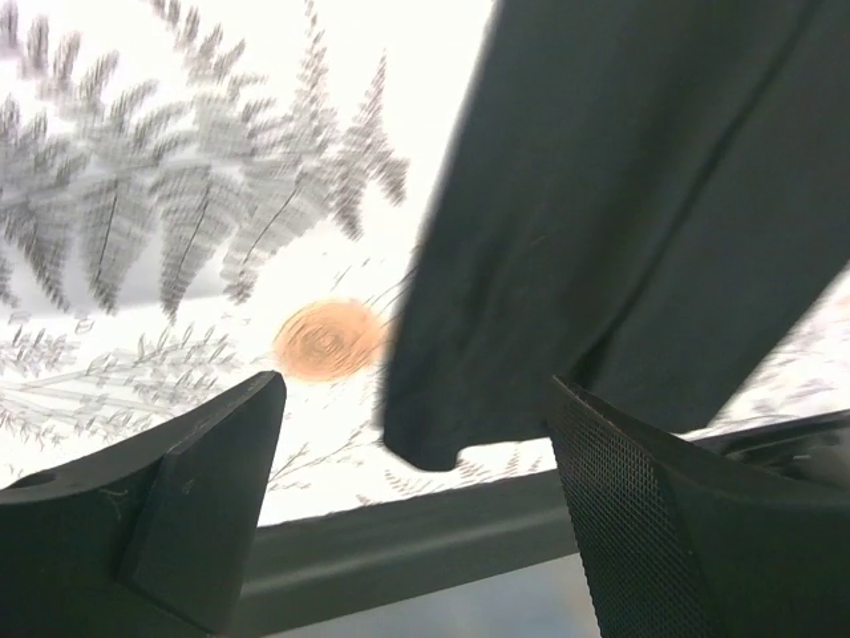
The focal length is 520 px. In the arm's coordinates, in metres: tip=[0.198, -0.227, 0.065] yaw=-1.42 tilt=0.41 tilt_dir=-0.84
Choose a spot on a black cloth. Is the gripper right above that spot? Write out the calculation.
Black cloth: pixel (642, 219)
Where the gripper would land: (361, 290)
Offset right in the picture: about 0.113 m
Offset up in the picture: about 0.014 m
Picture right, in the arm's axes = (cos(yaw), sin(yaw)) = (cos(-1.42), sin(-1.42)) = (0.150, -0.989)
Picture up, in the arm's axes = (-sin(yaw), cos(yaw)) = (0.989, 0.150)
Move = offset right * picture right + offset up * picture up = 0.113 * (0.150, -0.989) + 0.014 * (0.989, 0.150) = (0.031, -0.110) m
New position = tip + move = (0.198, -0.227) + (0.031, -0.110) = (0.229, -0.337) m
Length of the move = sqrt(0.031^2 + (-0.110)^2) = 0.114 m
Lined up (within 0.02 m)? 0.114 >= 0.02, so no
